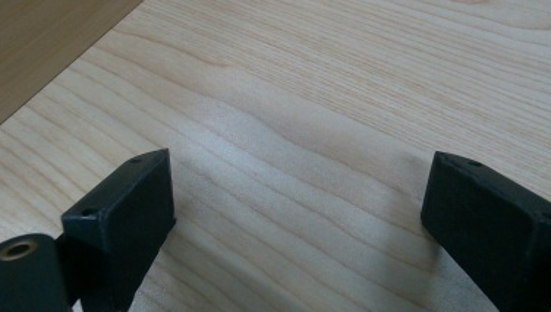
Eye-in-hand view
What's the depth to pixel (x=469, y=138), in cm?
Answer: 13.8 cm from the camera.
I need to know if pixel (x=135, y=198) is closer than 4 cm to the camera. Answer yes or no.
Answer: No.
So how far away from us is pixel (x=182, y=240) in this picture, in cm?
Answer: About 12.2 cm.
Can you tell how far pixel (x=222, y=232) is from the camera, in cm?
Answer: Pixel (x=222, y=232) sits about 12.4 cm away.
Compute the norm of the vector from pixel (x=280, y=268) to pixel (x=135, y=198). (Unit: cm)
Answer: Approximately 6.3 cm.
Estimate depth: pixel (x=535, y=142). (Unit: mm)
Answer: Close to 135 mm.
